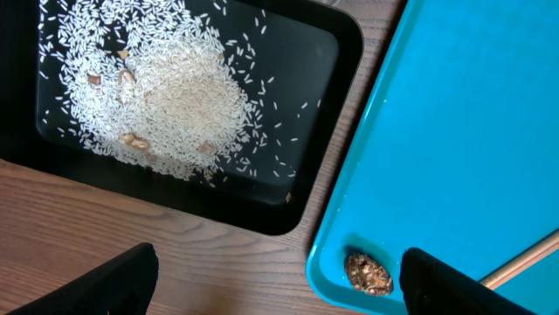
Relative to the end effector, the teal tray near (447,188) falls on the right.
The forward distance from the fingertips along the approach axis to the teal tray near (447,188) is 0.162 metres.
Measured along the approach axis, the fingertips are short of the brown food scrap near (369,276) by 0.126 metres.
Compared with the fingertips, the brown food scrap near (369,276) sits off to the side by 0.088 metres to the right.
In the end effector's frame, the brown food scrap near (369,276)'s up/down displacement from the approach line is 0.153 metres down.
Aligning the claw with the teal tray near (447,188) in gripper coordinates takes 0.162 metres to the right and 0.074 metres down.
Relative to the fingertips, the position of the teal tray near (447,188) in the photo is higher.
